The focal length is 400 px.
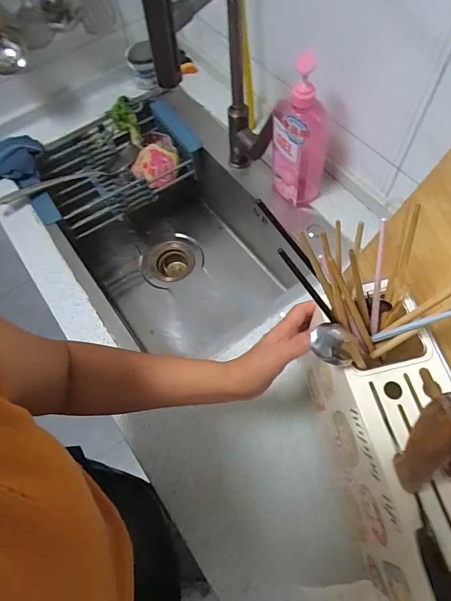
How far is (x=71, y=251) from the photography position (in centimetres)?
74.3

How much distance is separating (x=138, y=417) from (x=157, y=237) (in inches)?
20.96

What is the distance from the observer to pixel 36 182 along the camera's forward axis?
0.831m

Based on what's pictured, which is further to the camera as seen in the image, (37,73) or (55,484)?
(37,73)

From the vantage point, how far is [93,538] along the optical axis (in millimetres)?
320

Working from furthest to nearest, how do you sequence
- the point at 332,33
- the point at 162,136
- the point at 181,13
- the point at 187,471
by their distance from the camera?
1. the point at 162,136
2. the point at 332,33
3. the point at 187,471
4. the point at 181,13

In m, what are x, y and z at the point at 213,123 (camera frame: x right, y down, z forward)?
(-0.027, -0.409, 0.913)

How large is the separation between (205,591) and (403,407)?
1055 mm

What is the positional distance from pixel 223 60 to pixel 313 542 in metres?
0.919

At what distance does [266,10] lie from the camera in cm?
78.2

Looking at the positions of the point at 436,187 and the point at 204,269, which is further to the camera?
the point at 204,269

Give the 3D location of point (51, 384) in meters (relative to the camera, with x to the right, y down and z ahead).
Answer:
(-0.174, 0.084, 0.396)

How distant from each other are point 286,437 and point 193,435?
0.140 m

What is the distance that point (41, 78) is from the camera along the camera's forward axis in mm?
886

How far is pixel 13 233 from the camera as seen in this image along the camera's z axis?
0.781 metres

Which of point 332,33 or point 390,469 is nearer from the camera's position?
point 390,469

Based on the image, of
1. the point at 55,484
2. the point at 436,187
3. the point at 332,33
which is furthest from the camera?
the point at 332,33

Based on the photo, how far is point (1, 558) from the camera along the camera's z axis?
220mm

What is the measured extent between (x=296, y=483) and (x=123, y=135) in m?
0.819

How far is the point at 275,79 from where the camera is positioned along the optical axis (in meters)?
0.843

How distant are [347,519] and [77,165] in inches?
35.26

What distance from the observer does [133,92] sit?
0.956m

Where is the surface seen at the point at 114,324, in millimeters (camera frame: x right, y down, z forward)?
(-192, 42, 685)
